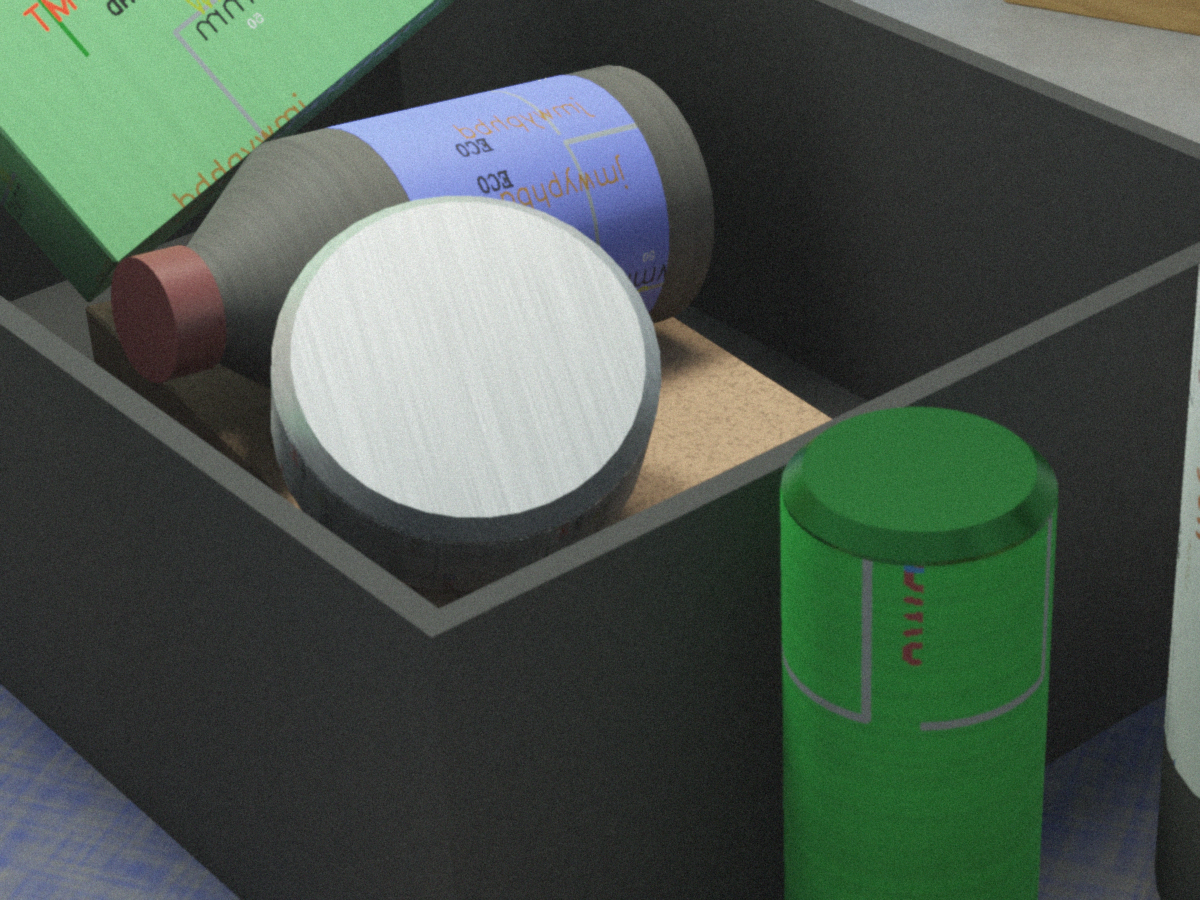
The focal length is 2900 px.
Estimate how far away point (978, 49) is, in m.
3.172
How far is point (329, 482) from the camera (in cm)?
61.6
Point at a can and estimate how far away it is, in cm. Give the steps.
Pixel: (462, 389)
Edge pixels: (271, 394), (659, 394)
Span in pixels = 659 - 271 = 388 px
True span ≈ 8.4 cm
Depth = focal length * true span / span in pixels = 2900 * 8.4 / 388 = 62.8 cm
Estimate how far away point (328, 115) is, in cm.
95.7
